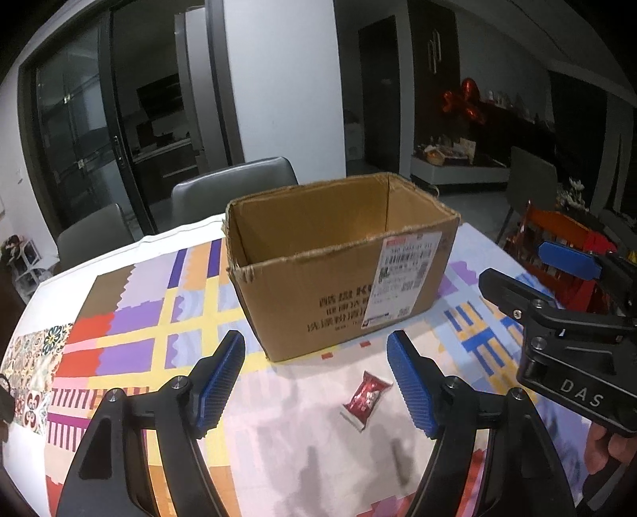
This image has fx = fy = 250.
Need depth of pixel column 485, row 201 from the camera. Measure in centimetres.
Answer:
Maybe 223.3 centimetres.
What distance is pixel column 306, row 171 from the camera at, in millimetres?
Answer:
Estimated at 1379 millimetres.
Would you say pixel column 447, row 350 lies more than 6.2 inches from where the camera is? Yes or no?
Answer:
yes
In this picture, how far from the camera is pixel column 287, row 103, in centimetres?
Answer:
It's about 109.3 centimetres away.
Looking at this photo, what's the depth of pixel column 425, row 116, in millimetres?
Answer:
It's roughly 1988 millimetres from the lens.
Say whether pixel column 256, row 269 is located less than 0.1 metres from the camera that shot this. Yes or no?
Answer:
no
